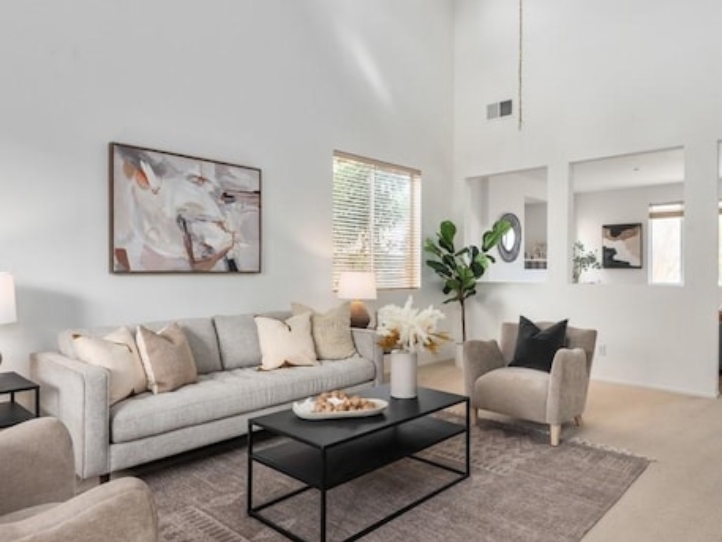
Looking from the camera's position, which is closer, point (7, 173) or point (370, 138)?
point (7, 173)

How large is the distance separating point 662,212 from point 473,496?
8.34 metres

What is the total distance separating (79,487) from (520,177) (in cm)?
668

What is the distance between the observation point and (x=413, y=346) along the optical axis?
298cm

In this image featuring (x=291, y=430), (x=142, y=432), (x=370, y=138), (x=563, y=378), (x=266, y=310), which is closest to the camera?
(x=291, y=430)

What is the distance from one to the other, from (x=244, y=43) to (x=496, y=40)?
3.34 metres

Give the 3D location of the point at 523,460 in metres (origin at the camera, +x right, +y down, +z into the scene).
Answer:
(1.01, 1.18, 3.23)

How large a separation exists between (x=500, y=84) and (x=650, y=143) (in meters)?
1.91

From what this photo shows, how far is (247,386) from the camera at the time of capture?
3.41 metres

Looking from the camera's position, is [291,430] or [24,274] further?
[24,274]

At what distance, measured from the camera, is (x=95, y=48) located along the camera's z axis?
363cm

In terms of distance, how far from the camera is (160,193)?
3944 mm

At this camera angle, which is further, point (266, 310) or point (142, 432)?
point (266, 310)

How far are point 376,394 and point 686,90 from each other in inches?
170

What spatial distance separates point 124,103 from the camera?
149 inches

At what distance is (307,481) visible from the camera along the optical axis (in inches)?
89.7

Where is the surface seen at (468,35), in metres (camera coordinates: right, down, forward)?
(1.37, -3.00, 6.55)

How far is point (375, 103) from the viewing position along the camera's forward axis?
5648 millimetres

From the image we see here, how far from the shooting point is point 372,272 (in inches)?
215

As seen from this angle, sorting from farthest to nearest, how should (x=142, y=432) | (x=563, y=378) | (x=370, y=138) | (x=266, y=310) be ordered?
(x=370, y=138), (x=266, y=310), (x=563, y=378), (x=142, y=432)

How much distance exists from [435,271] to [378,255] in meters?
0.91

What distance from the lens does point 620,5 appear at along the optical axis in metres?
5.35

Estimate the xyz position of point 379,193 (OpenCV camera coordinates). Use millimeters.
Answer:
(219, -875, 5859)
